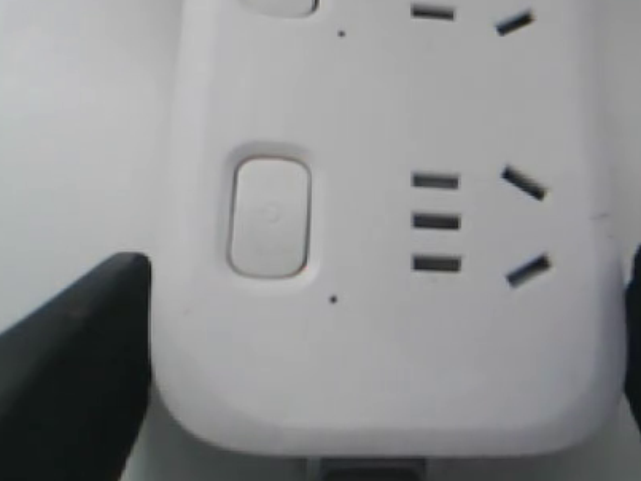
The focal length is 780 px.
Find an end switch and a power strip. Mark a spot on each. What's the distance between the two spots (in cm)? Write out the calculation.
End switch: pixel (269, 215), depth: about 11.6 cm
Power strip: pixel (385, 324), depth: about 11.3 cm
Offset across the image: about 2.3 cm
Depth offset = 11.6 - 11.3 = 0.3 cm
Distance = sqrt(offset across the image^2 + depth offset^2) = sqrt(2.3^2 + 0.3^2) = 2.3 cm
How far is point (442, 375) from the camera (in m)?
0.112
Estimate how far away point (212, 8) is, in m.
0.126
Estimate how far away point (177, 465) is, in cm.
12.8
